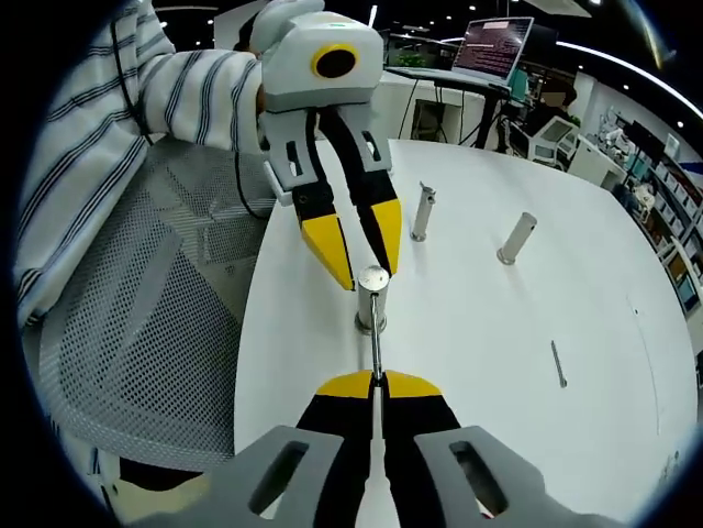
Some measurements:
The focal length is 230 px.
The z-distance from the camera to the surface at x=381, y=226 is 5.5 in.
Looking at the surface at x=549, y=183 and the surface at x=511, y=440, the one further back is the surface at x=549, y=183.
Of the surface at x=398, y=363 and the surface at x=540, y=262, the more remote from the camera is the surface at x=540, y=262.
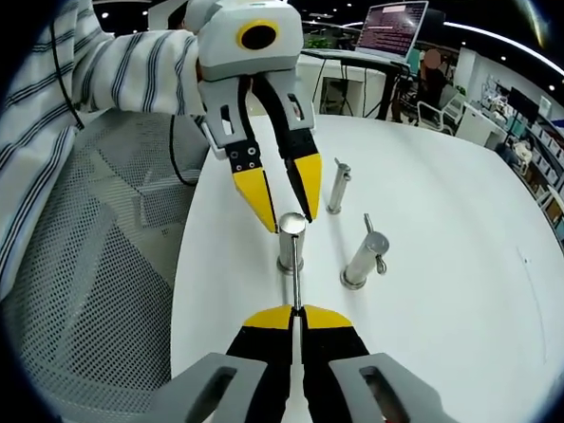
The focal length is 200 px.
The z-distance from the camera to the surface at x=227, y=111 is 5.2 in.
Looking at the surface at x=222, y=50 and the surface at x=341, y=285, the one further back is the surface at x=341, y=285.
Of the surface at x=344, y=183 and the surface at x=430, y=124, the more remote from the camera is the surface at x=430, y=124.
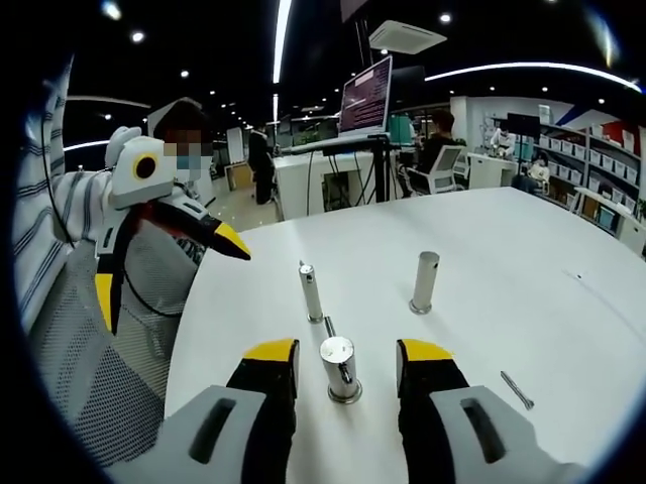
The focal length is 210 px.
The z-distance from the camera to the surface at x=237, y=172 is 187.7 in.
Looking at the surface at x=273, y=194 and the surface at x=241, y=257, the one further back is the surface at x=273, y=194.
Of the surface at x=261, y=230 and the surface at x=175, y=186, the more remote from the camera is the surface at x=261, y=230.
